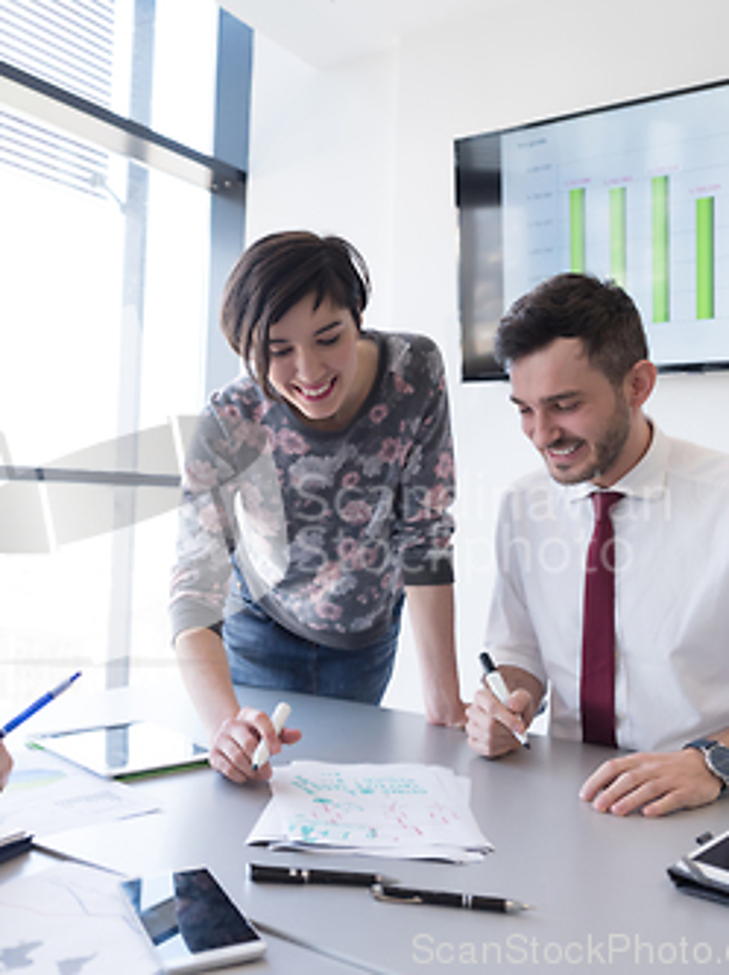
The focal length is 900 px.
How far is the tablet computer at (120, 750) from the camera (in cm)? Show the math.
Endpoints: (32, 740), (208, 763)
Real span ≈ 26.2 cm
Span in pixels = sqrt((208 - 32)^2 + (763 - 740)^2) = 177 px
Depth = focal length * real span / span in pixels = 900 * 26.2 / 177 = 133.2 cm
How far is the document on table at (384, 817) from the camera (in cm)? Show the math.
Endpoints: (250, 831), (493, 845)
Real span ≈ 29.4 cm
Span in pixels = sqrt((493 - 250)^2 + (845 - 831)^2) = 243 px
Depth = focal length * real span / span in pixels = 900 * 29.4 / 243 = 108.9 cm
